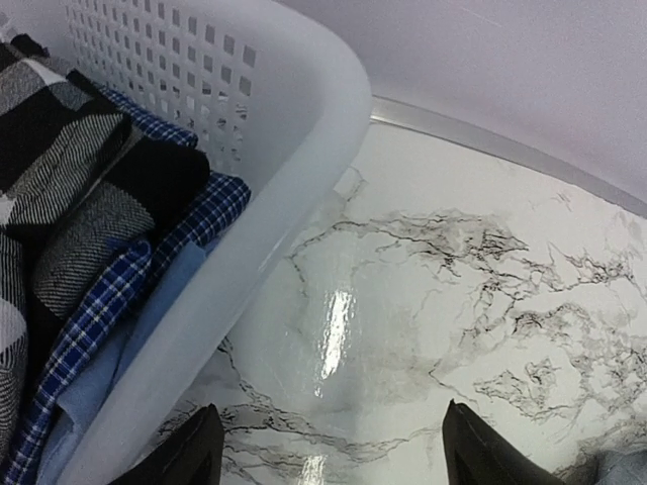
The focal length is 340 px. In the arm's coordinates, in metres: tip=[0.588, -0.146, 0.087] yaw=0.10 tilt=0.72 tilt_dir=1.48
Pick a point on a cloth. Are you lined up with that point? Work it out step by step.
Cloth: pixel (106, 300)
Spot straight below the gripper: (309, 391)
Error right in the image: about -0.065 m
Error up in the image: about 0.035 m
Image right, in the arm's axes = (cos(yaw), sin(yaw)) = (cos(0.10), sin(0.10)) = (0.995, 0.100)
Image up, in the arm's axes = (-sin(yaw), cos(yaw)) = (-0.100, 0.995)
Move = error right * image right + error up * image up = -0.065 * (0.995, 0.100) + 0.035 * (-0.100, 0.995) = (-0.068, 0.028) m
New position = tip + move = (0.588, -0.146) + (-0.068, 0.028) = (0.520, -0.118) m
Length of the move = sqrt((-0.068)^2 + 0.028^2) = 0.074 m
Lined up (within 0.02 m)? 0.074 >= 0.02, so no
